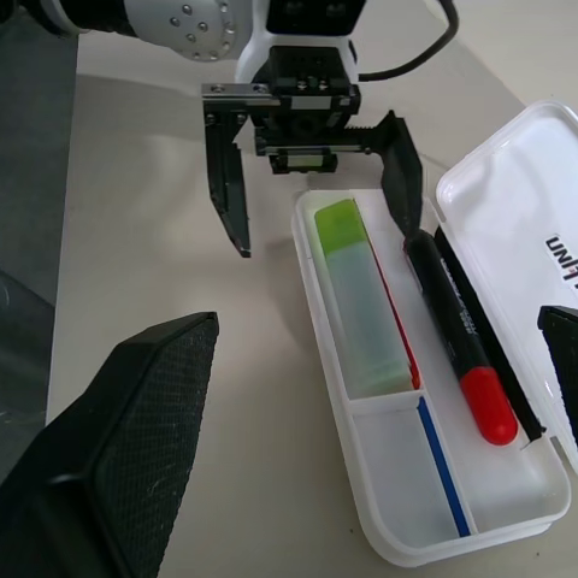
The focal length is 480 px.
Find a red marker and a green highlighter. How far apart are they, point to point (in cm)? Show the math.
Red marker: pixel (482, 388), depth: about 22.3 cm
Green highlighter: pixel (375, 355), depth: about 23.0 cm
Difference in the image plane: about 5.2 cm
Depth difference = 23.0 - 22.3 = 0.7 cm
Distance = sqrt(difference in the image plane^2 + depth difference^2) = sqrt(5.2^2 + 0.7^2) = 5.2 cm
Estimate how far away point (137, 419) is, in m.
0.06
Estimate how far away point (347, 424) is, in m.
0.21
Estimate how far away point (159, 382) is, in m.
0.07
